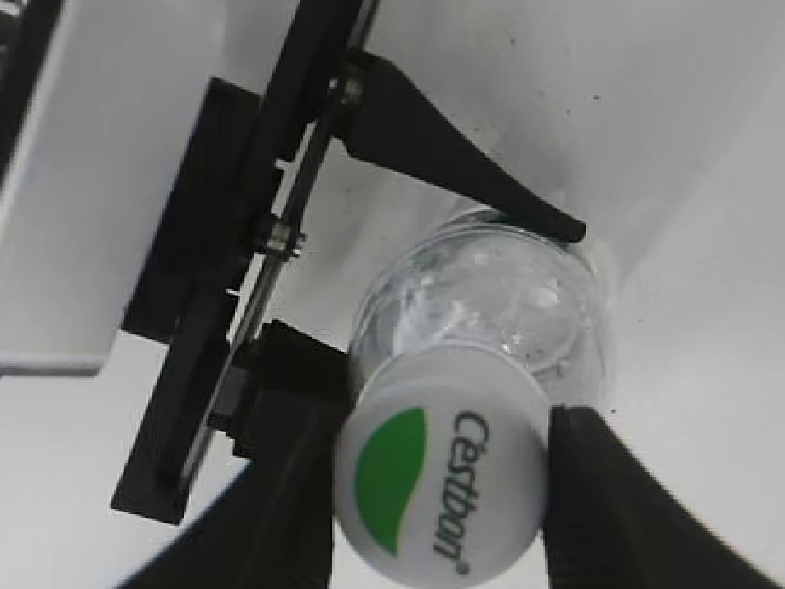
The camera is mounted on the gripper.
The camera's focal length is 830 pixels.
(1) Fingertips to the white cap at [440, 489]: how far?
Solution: 0.8 cm
